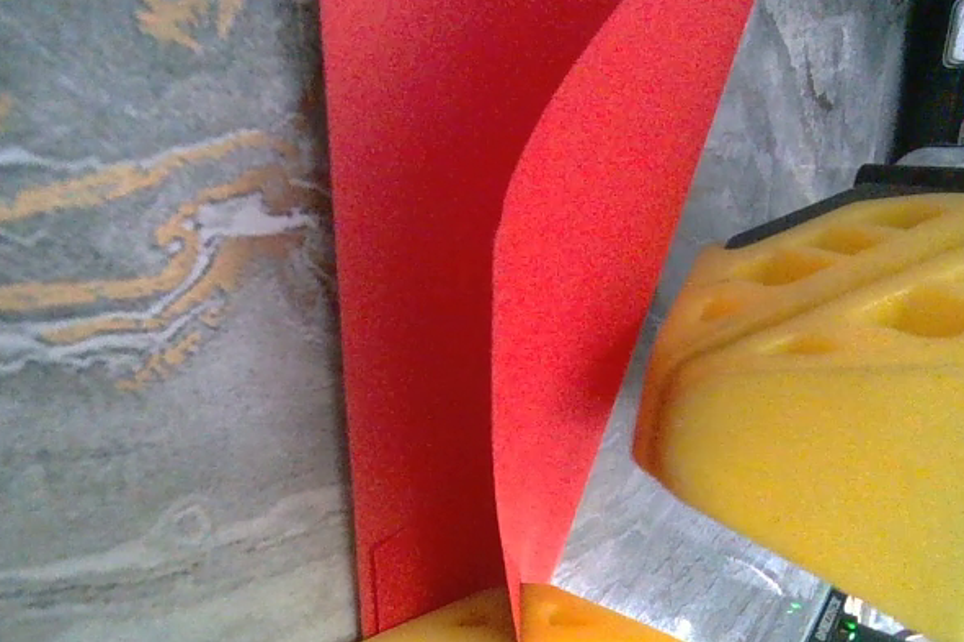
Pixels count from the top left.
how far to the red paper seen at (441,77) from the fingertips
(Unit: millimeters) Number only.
72

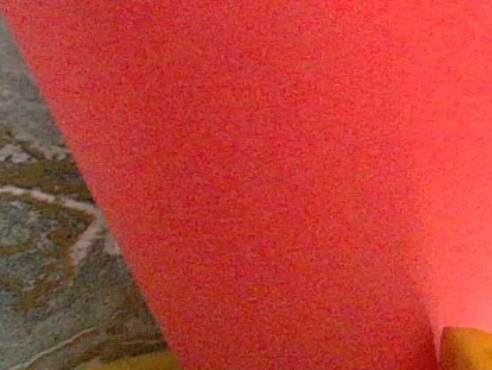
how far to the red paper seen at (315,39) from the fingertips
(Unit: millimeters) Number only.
55

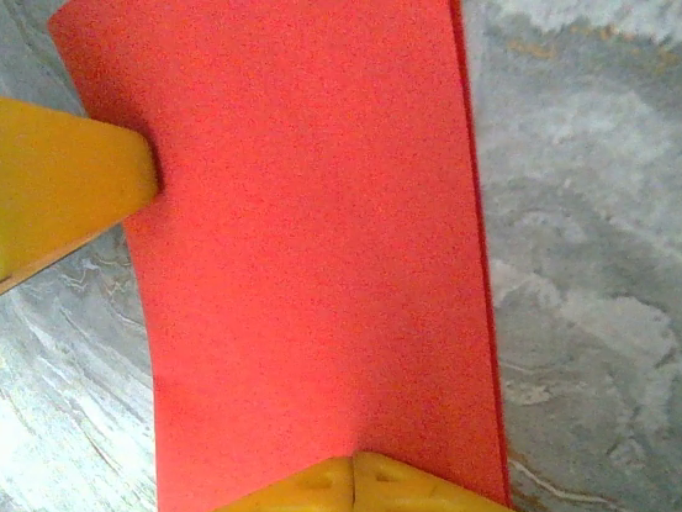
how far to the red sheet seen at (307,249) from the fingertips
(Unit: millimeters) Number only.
45

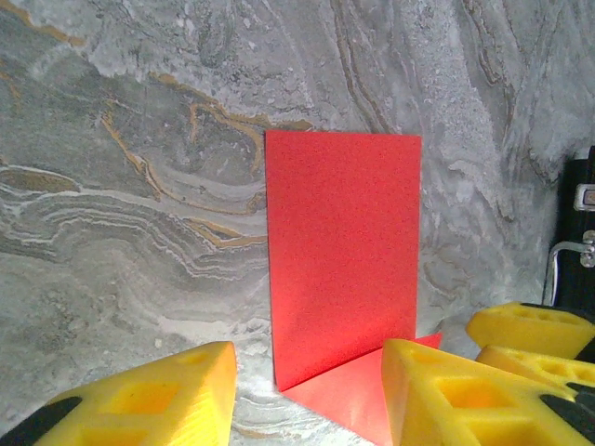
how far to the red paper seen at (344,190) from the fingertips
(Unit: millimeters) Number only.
86

